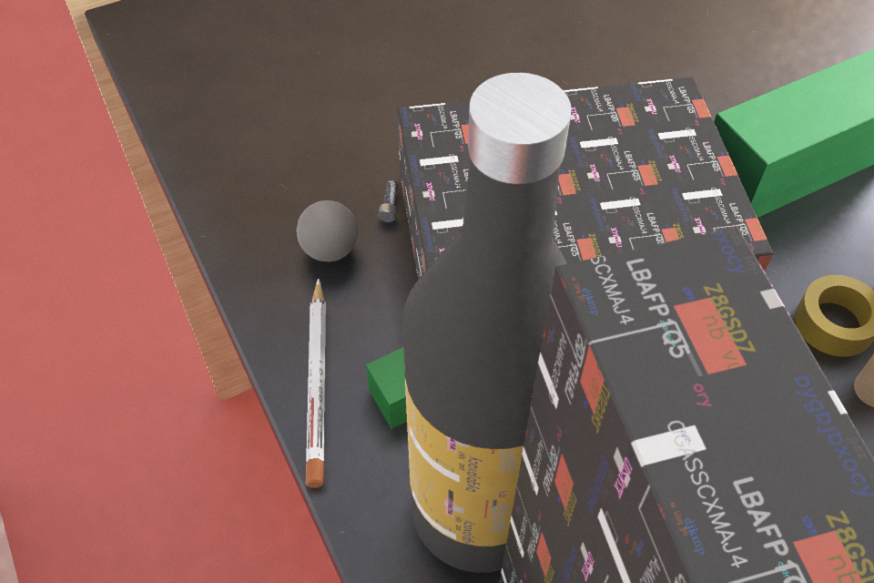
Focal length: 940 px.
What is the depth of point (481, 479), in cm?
40.4
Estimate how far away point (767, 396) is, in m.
0.238
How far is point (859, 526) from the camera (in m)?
0.219
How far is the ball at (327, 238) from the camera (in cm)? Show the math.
Physical size ~ 3.8 cm
Edges: (327, 200), (327, 260)
Apparent size = 260 - 200 = 60 px
Depth = focal length * physical size / apparent size = 940 * 3.8 / 60 = 59.5 cm
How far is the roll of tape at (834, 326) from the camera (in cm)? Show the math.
Physical size ~ 5.2 cm
Edges: (834, 275), (834, 355)
Apparent size = 355 - 275 = 80 px
Depth = focal length * physical size / apparent size = 940 * 5.2 / 80 = 61.1 cm
